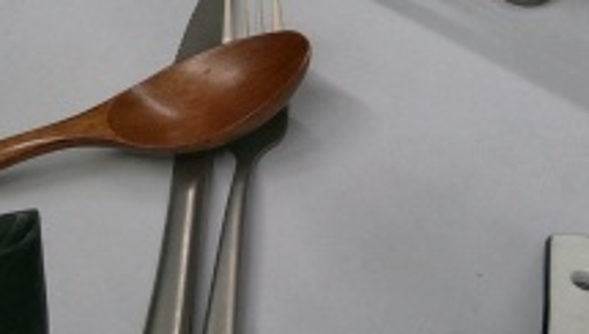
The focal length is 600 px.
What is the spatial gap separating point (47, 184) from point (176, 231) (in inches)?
2.09

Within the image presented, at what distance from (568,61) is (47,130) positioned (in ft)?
0.546

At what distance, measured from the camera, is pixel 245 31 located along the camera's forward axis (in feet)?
0.745

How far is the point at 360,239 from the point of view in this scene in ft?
0.524

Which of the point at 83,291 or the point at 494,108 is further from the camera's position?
the point at 494,108

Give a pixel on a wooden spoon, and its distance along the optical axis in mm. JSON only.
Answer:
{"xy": [138, 119], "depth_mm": 177}

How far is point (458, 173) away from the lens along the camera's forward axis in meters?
0.171

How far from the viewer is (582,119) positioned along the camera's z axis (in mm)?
179

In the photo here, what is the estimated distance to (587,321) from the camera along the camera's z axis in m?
0.125

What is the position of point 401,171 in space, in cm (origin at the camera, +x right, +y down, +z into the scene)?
(3.1, 0.1, 17.4)

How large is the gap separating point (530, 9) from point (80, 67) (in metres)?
0.167

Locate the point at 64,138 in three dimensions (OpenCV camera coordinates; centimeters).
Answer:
(-7.0, -0.9, 17.9)

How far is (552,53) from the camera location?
0.656ft

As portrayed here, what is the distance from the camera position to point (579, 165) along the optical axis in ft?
0.549

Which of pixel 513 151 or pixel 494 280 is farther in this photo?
pixel 513 151

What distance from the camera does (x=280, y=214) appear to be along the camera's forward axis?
0.169m
